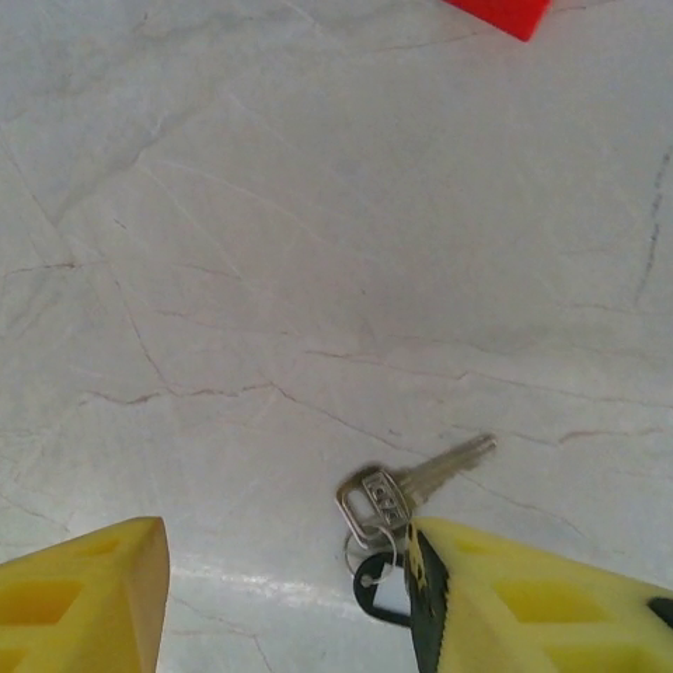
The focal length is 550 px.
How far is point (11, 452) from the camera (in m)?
0.201
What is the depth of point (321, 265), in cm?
17.8
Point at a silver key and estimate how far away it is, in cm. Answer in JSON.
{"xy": [393, 491], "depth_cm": 17.5}
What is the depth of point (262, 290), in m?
0.182
